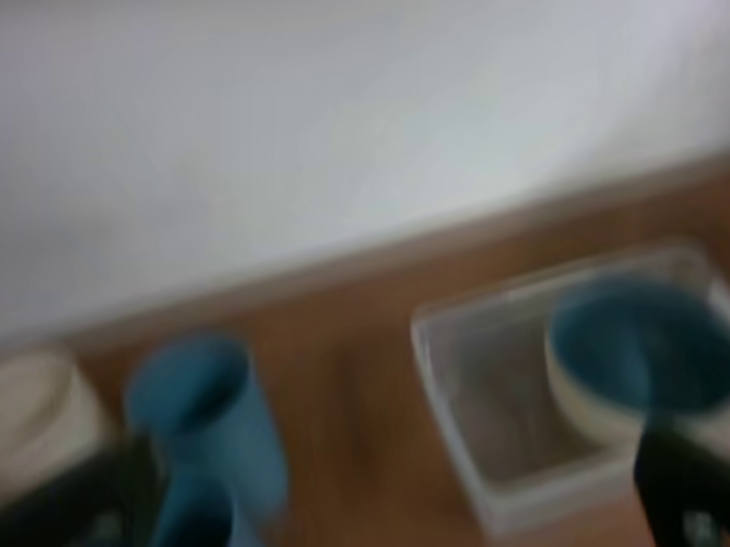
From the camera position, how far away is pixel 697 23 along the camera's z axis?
625 mm

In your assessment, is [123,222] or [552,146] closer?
[123,222]

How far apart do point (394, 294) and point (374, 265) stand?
69 millimetres

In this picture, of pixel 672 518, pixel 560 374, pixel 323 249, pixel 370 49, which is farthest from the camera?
pixel 323 249

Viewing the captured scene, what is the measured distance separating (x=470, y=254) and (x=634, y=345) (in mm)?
280

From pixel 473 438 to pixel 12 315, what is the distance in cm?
57.4

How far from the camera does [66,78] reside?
507 mm

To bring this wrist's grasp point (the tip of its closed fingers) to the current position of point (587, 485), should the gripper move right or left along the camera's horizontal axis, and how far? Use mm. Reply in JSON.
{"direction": "right", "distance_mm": 173}

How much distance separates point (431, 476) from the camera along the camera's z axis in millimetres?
468

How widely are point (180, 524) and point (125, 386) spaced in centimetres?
32.3

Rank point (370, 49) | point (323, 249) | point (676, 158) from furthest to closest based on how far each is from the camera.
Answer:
point (676, 158)
point (323, 249)
point (370, 49)

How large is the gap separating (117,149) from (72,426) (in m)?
0.304

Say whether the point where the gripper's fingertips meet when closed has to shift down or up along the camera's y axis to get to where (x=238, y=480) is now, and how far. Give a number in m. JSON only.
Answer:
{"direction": "down", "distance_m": 0.116}

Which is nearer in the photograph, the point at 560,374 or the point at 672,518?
the point at 672,518

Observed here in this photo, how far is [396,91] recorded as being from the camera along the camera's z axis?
1.936 ft

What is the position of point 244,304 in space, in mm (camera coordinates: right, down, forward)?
(-167, 44, 706)

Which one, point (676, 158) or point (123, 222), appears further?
point (676, 158)

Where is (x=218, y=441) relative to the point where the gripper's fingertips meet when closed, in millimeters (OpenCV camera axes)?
(-108, 83, 255)

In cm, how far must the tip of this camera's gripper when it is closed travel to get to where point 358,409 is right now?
46.2

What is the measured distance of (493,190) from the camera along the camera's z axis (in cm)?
70.7

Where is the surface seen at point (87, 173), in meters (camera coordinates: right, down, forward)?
(-0.303, -0.109, 0.565)

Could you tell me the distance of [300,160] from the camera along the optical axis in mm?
613

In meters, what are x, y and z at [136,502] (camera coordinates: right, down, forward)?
(-0.039, 0.040, 0.088)

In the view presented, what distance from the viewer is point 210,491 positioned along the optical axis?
0.329 metres

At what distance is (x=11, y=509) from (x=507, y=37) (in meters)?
0.641

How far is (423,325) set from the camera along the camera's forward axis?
18.11 inches

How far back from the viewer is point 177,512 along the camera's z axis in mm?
340
